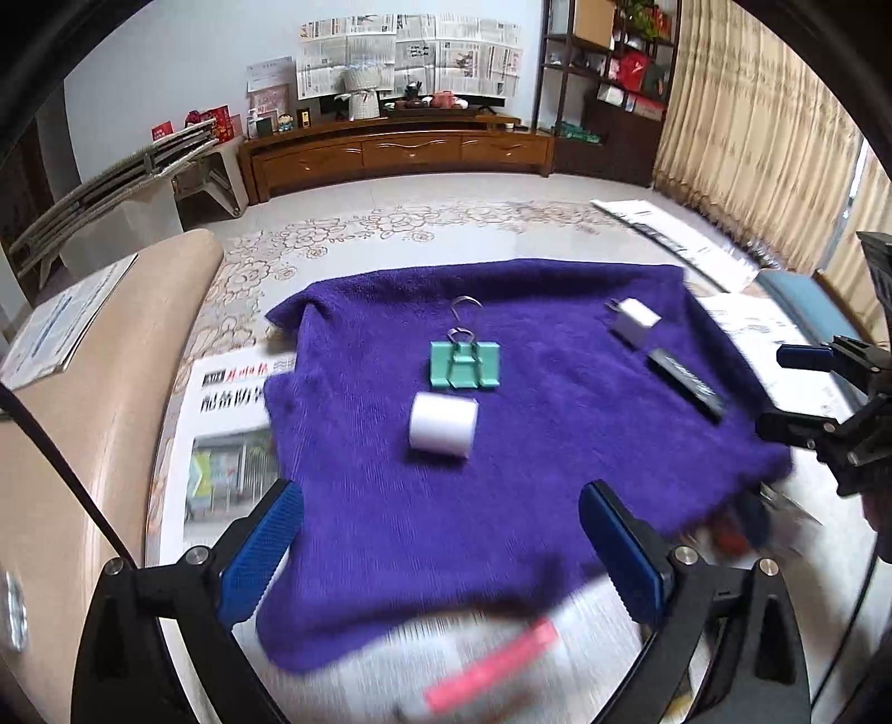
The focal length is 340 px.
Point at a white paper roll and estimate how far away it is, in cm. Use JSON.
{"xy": [444, 426], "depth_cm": 16.6}
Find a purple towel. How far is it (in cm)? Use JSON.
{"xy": [500, 490], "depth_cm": 17.1}
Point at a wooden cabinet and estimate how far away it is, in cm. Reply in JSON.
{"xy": [401, 150], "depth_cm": 155.0}
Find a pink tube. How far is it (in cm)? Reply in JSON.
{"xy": [492, 674], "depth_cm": 10.5}
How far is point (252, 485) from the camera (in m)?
0.17
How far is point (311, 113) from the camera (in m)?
1.34
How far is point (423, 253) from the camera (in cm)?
32.7
